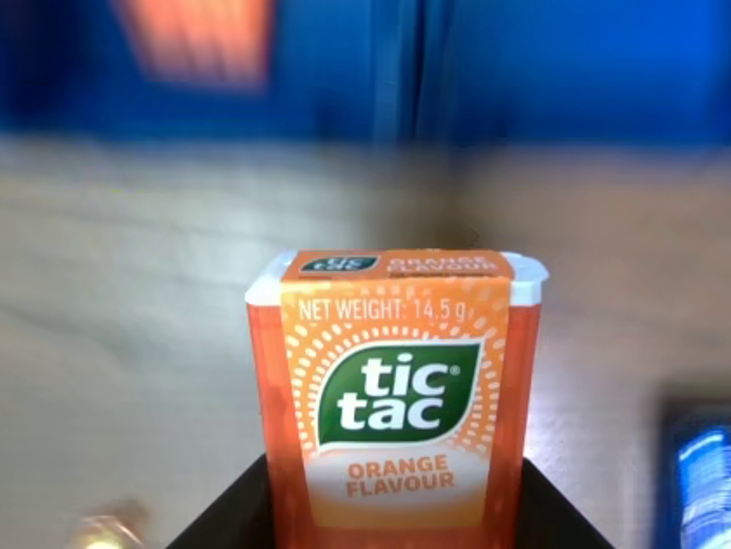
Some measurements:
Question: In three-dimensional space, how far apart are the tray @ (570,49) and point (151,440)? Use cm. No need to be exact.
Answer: about 17 cm

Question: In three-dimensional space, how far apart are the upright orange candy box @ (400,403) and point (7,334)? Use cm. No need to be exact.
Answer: about 15 cm

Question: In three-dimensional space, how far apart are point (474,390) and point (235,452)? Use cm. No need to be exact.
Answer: about 12 cm

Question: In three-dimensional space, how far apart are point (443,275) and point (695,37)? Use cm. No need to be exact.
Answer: about 15 cm

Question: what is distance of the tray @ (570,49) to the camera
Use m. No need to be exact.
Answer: about 0.16 m

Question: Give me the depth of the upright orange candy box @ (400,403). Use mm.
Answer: about 72 mm

